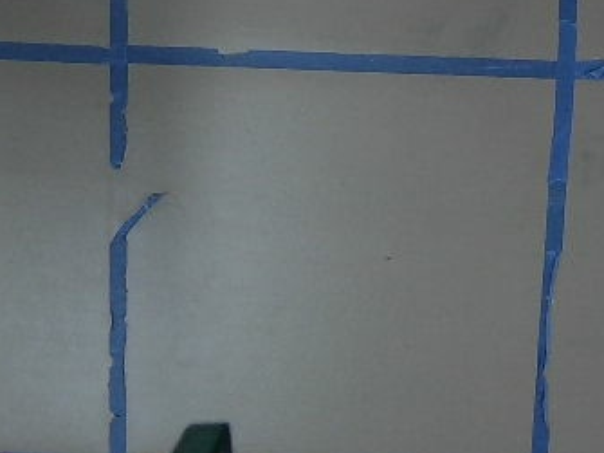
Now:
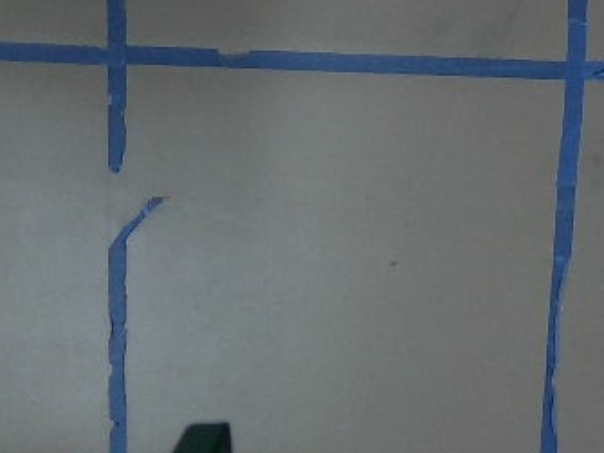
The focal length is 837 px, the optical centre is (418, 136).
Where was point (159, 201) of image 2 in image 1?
[159, 197]
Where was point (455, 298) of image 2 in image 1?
[448, 292]
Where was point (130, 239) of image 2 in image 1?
[131, 234]
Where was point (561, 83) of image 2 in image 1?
[552, 82]
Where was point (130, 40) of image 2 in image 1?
[132, 40]
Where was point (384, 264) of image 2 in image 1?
[380, 259]
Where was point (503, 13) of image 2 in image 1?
[496, 14]
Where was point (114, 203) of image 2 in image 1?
[115, 199]
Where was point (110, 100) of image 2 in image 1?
[112, 98]
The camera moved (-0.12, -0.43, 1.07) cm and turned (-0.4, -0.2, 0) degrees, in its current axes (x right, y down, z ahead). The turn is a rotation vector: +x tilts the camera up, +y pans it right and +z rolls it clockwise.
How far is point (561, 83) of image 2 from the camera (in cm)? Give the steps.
Same point in image 1: (552, 82)
Lens distortion: small
Without the rotation = (552, 82) rotated by (0.4, 0.2, 0) degrees = (555, 76)
Shift in y = 76 - 83 = -7 px, too small to triangulate
Estimated depth ≈ 44.3 cm
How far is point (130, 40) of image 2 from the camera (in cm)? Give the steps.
Same point in image 1: (132, 40)
Lens distortion: small
Without the rotation = (132, 40) rotated by (0.4, 0.2, 0) degrees = (135, 34)
Shift in y = 34 - 40 = -6 px, too small to triangulate
Estimated depth ≈ 44.2 cm
